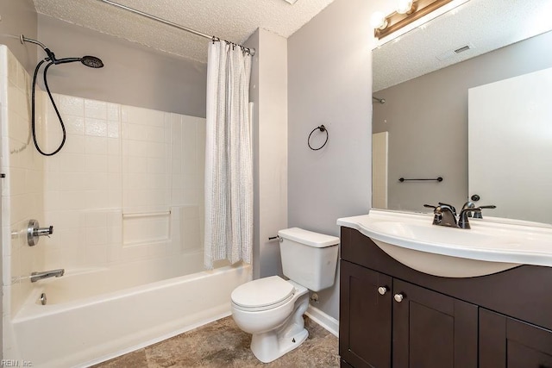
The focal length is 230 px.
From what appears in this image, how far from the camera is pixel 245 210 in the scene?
6.02 feet

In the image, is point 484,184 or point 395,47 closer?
point 484,184

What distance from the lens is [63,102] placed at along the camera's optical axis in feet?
6.12

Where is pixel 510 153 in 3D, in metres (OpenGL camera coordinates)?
(1.00, 0.13, -0.99)

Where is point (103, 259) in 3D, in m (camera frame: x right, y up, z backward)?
(-1.49, -0.65, -1.99)

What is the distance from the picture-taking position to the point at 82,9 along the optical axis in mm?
1773

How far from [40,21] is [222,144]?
1.74m

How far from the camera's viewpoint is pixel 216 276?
178 centimetres

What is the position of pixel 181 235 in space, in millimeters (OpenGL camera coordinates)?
(-965, -529, -2365)

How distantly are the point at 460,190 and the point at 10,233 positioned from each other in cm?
227

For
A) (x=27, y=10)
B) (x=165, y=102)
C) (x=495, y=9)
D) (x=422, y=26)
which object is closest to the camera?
(x=495, y=9)

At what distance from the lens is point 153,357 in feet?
4.62

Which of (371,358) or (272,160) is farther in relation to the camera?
(272,160)

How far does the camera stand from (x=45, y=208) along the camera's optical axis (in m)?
1.80

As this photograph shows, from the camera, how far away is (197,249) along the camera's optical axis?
2.43 metres

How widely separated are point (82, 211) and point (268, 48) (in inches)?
81.7

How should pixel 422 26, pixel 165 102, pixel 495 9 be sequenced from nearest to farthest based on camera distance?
pixel 495 9, pixel 422 26, pixel 165 102

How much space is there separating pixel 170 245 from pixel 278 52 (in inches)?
81.8

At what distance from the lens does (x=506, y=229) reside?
96cm

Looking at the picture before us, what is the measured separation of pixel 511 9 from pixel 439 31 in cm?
27

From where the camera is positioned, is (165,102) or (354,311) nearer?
(354,311)

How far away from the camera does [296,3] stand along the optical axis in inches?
64.6

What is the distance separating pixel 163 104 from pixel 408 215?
238cm
